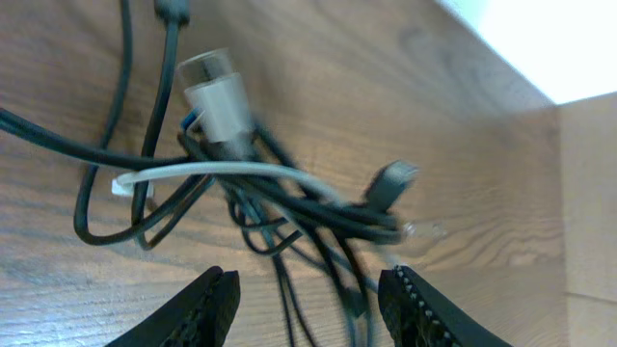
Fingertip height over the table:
5.2 in
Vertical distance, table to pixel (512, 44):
0.8 in
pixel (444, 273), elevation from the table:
0.0 in
